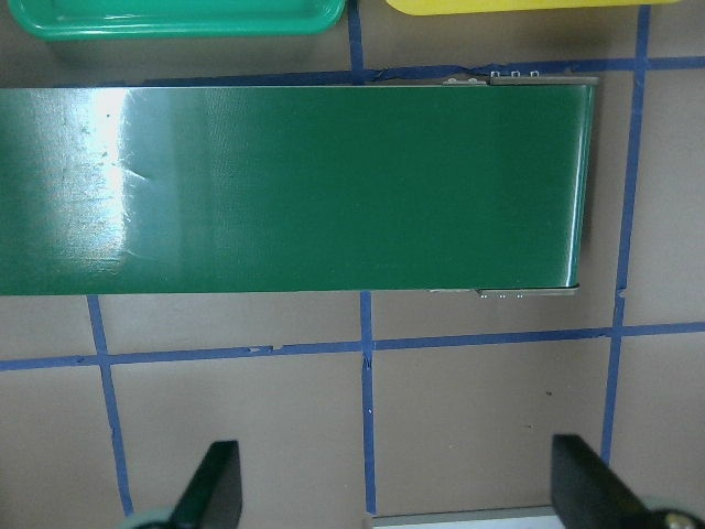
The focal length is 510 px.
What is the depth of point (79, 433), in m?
0.50
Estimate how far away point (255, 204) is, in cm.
37.7
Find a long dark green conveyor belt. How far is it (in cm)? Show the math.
Position in the image: (288, 187)
Endpoints: (296, 87), (298, 290)
Span in the image = √((298 - 296)² + (290 - 87)²) = 203 px
Real span ≈ 14.7 cm
Distance from the camera = focal length · real span / span in the image = 510 · 14.7 / 203 = 36.9 cm
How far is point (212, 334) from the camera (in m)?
0.47
